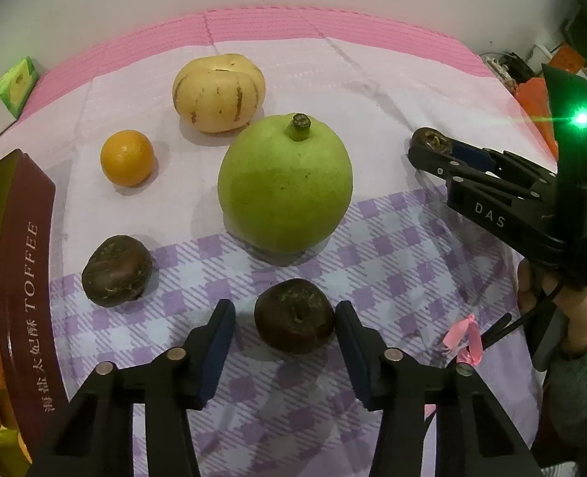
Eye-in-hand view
Which object, pixel (213,73) or pixel (446,291), has more distance to the camera? Reply in plain English. -> Pixel (446,291) is farther.
how far away is pixel (189,167) from the camera in this shot
Give it in centimeters. Reply in plain English. -> It's 15.1 centimeters away.
Checking: how far is pixel (277,122) from my camera right now (centimeters)? Reply in plain English. -> Maybe 9.5 centimeters.
Depth to pixel (431,167), please. Give it in centimeters. Reply in plain English. -> It's about 16.2 centimeters away.
distance camera pixel (110,124)
Give it in centimeters. Reply in plain English. -> About 15.8 centimeters.
If you measured straight from pixel (221,158) to pixel (213,73) with a ruler, what would you get (centimeters)? Reply in plain English. -> Looks like 5.8 centimeters.
